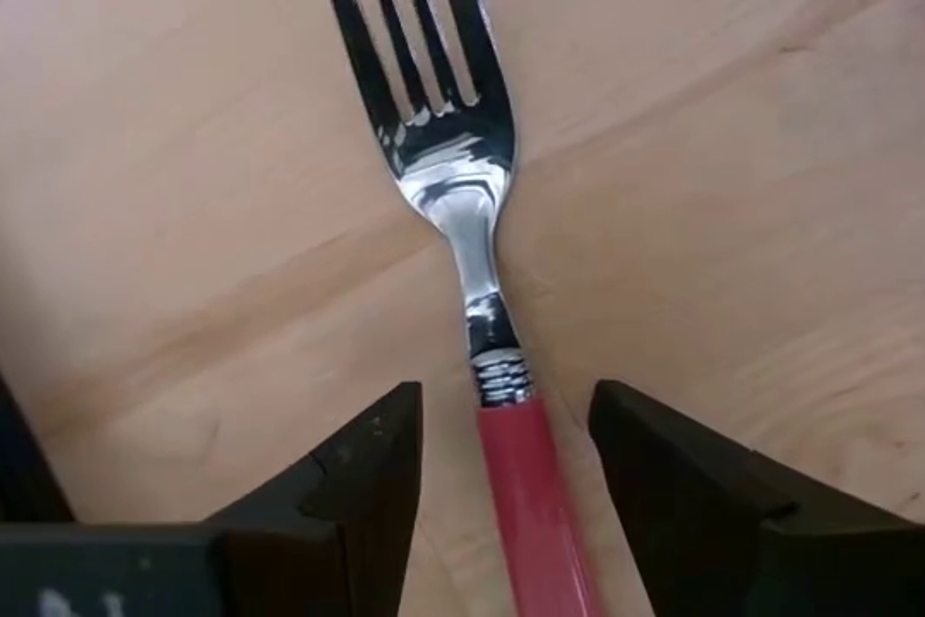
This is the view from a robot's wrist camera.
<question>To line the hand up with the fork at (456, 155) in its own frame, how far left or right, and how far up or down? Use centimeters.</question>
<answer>left by 1.1, up by 4.8</answer>
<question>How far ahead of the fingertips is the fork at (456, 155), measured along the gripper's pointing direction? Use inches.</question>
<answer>0.3</answer>
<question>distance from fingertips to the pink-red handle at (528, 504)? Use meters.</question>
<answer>0.018</answer>
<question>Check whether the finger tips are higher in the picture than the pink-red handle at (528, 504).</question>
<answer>yes</answer>
